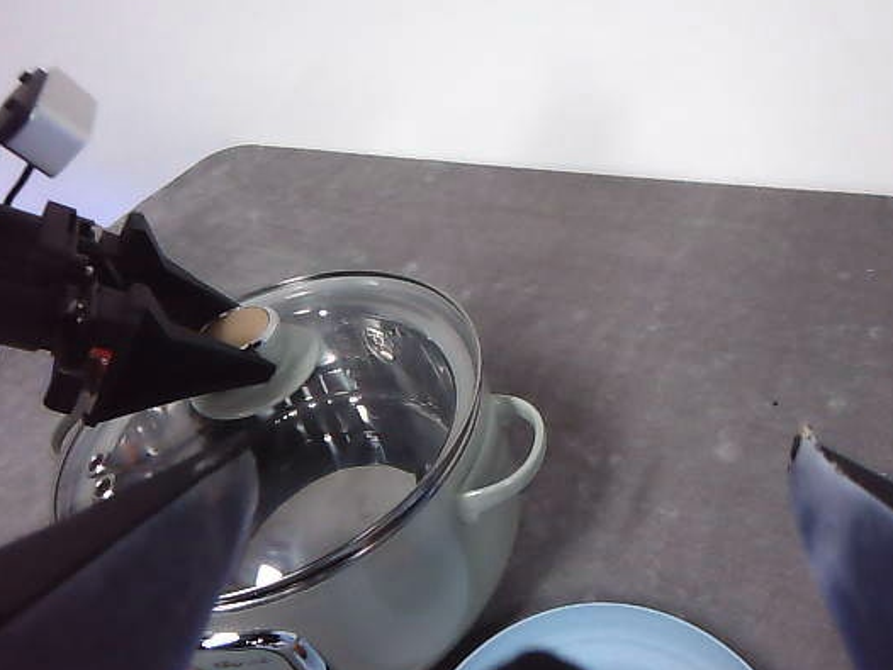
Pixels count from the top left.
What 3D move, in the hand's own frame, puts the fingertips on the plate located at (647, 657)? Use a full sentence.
It's 0.067 meters to the right, 0.256 meters down and 0.205 meters forward in the gripper's frame.
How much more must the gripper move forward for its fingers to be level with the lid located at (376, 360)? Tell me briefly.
Around 0.343 meters to go.
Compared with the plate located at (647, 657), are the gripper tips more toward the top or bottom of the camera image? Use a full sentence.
The gripper tips are nearer the top of the camera image than the plate located at (647, 657).
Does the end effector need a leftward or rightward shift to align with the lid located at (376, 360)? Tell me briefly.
I'd say left.
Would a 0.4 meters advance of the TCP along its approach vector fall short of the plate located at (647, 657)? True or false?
false
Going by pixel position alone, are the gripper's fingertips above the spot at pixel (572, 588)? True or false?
True.
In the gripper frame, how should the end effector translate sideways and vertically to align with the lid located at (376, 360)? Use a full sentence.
It's 0.097 meters to the left and 0.142 meters down in the gripper's frame.
